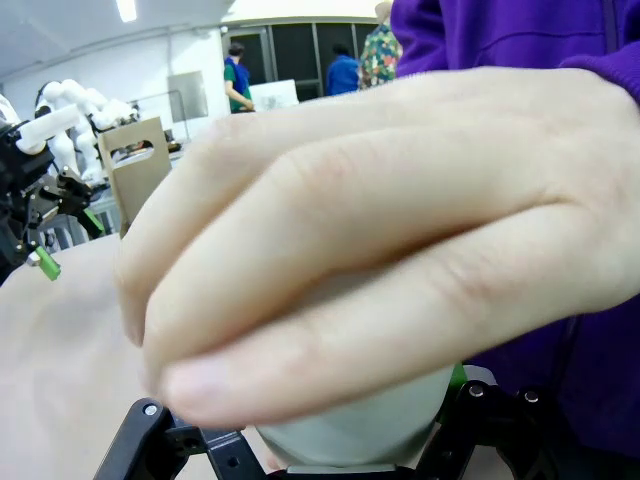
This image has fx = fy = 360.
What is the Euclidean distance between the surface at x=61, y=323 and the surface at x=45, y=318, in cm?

About 4.7 cm apart.

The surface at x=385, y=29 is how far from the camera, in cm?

201.3 cm from the camera.

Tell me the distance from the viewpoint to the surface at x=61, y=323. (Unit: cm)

That's 40.6 cm.

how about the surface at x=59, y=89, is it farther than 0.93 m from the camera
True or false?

true

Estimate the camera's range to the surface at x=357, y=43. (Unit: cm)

About 621.9 cm from the camera.

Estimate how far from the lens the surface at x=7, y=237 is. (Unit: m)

Maybe 0.285 m.

